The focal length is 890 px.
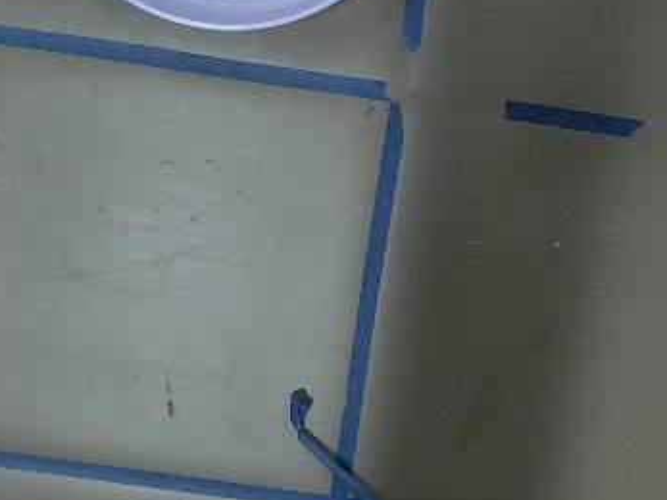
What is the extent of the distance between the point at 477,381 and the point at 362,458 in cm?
8.1

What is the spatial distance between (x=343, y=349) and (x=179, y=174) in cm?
13.2

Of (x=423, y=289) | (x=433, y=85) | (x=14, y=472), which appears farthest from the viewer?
(x=14, y=472)

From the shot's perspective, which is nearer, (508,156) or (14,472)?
(508,156)

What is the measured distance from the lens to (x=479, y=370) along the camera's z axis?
0.501 meters

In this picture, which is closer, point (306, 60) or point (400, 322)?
point (306, 60)

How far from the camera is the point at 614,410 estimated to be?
1.647 ft

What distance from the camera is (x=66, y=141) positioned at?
484mm

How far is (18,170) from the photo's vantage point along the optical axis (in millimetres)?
490

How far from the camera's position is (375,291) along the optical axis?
1.619ft

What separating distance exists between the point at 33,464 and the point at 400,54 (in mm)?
315

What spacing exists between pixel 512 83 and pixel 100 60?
0.216 m

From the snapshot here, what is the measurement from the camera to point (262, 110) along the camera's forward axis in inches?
18.56

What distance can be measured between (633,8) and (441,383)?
0.229m

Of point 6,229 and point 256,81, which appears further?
point 6,229

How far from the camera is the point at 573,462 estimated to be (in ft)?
1.680

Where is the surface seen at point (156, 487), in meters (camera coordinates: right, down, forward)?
(-0.101, 0.137, 0.534)

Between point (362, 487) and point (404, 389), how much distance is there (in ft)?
0.213

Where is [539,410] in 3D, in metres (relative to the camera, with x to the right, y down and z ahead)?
(0.117, 0.091, 0.505)

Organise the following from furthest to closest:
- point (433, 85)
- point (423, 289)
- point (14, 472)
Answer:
point (14, 472) > point (423, 289) > point (433, 85)

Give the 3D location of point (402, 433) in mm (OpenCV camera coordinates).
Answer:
(40, 104, 514)

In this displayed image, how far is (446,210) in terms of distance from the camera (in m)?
0.479

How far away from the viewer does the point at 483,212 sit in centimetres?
47.8
